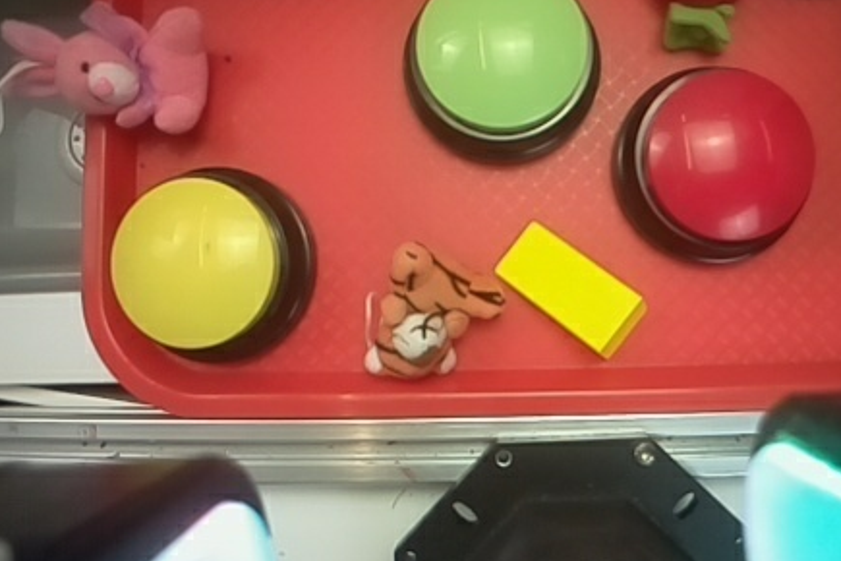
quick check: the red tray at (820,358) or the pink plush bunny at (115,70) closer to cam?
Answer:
The pink plush bunny
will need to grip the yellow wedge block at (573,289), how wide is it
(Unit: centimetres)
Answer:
3.1 cm
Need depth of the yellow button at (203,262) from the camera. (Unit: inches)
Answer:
9.9 in
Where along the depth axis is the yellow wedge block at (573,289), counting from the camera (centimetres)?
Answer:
27.6 cm
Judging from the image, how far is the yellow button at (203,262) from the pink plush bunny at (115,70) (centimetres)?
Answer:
8.6 cm
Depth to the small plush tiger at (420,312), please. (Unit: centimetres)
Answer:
25.9 cm
